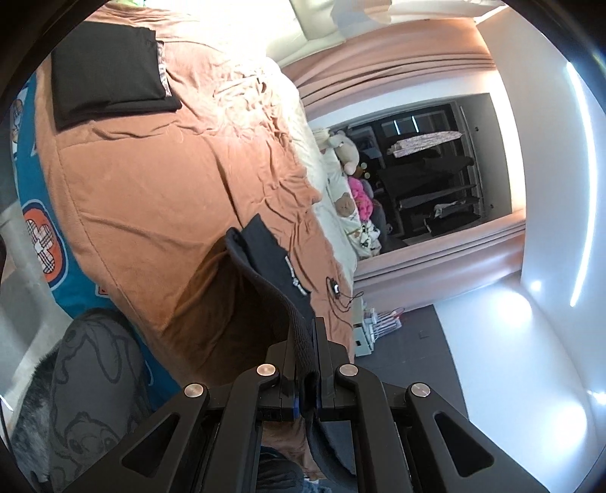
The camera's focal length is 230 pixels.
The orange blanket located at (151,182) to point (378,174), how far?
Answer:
~218 centimeters.
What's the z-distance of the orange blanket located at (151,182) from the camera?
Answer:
~32 centimeters.
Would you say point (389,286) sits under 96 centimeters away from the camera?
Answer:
No.
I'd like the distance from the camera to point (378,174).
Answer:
~213 centimeters.
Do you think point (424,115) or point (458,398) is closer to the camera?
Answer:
Point (458,398).
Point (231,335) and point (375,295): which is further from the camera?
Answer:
Point (375,295).
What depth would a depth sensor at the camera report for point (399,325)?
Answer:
~216 centimeters.
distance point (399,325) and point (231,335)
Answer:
~210 centimeters.
